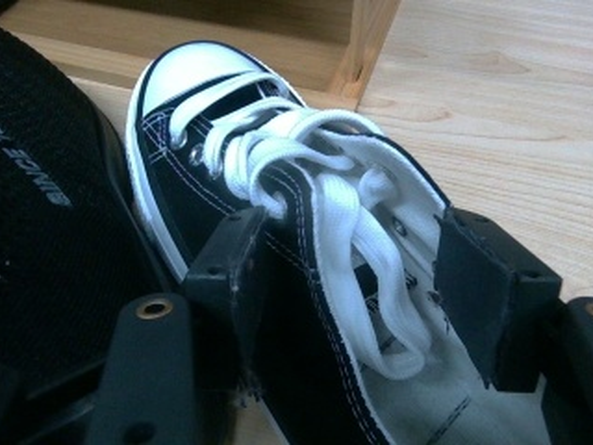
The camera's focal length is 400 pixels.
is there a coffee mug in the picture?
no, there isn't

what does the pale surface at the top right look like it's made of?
light-colored wood

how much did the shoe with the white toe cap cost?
i can't tell its price from a photo.

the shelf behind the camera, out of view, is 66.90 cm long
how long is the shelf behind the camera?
66.90 cm

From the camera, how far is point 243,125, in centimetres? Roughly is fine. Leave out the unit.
13

